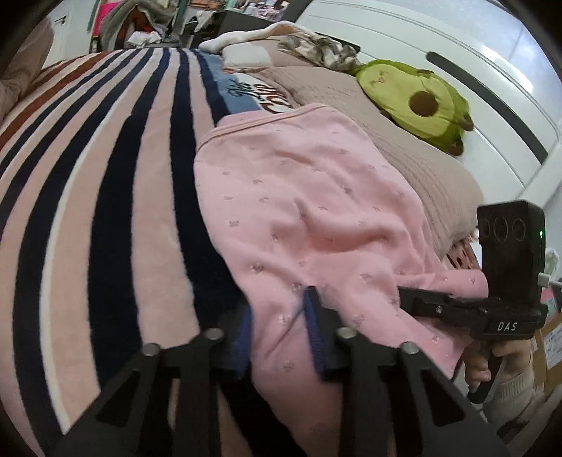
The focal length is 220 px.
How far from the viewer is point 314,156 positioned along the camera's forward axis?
158 millimetres

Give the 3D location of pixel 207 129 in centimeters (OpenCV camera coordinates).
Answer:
(-9.3, -13.9, 24.2)

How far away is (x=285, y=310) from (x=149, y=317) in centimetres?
7.3

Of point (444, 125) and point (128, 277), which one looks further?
point (444, 125)

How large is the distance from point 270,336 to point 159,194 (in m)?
0.13

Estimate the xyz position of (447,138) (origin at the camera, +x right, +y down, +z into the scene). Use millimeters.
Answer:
(426, -249, 378)

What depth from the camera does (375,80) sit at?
0.45m

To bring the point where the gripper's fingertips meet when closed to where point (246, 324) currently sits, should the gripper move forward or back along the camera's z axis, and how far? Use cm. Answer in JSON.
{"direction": "back", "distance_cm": 4.1}

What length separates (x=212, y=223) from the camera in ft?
0.41

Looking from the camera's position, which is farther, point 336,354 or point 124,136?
point 124,136

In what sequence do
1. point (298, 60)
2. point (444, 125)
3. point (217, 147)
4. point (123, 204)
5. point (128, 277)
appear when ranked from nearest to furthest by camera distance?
point (128, 277)
point (123, 204)
point (217, 147)
point (444, 125)
point (298, 60)

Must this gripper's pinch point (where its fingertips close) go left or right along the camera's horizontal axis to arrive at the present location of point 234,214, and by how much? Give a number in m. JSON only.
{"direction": "left", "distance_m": 0.027}

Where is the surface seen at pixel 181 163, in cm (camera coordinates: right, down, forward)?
(-9.3, -7.0, 18.2)

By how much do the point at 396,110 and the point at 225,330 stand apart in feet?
1.99

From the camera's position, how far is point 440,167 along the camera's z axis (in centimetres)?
25.6

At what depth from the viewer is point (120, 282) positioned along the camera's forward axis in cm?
9.9

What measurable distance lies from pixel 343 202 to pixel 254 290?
3.34 inches

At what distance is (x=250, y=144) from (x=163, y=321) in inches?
5.58

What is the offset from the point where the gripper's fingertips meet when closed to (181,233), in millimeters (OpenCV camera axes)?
(-66, -37, 5)

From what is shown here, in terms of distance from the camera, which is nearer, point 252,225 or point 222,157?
point 252,225

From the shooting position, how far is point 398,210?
0.15m

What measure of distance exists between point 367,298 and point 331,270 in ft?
0.09

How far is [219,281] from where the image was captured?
0.404 feet

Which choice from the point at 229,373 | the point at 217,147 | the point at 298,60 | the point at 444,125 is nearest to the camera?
the point at 229,373

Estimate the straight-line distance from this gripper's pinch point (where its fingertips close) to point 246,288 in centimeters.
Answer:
3.1

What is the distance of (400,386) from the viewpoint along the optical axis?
2.04 inches

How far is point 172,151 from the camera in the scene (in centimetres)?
18.8
